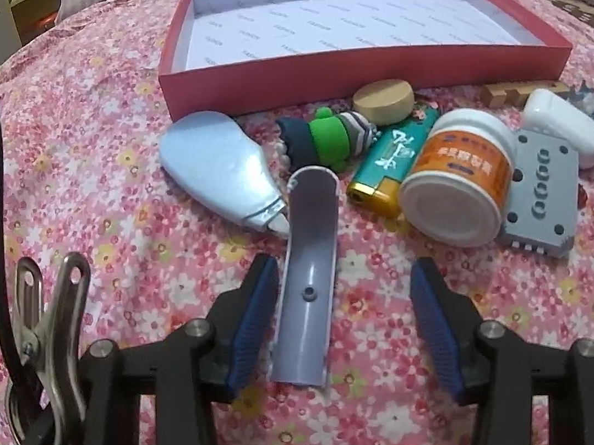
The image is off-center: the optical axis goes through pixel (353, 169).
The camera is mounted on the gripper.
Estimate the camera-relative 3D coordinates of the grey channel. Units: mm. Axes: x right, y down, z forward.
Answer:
(-12, 32, 117)
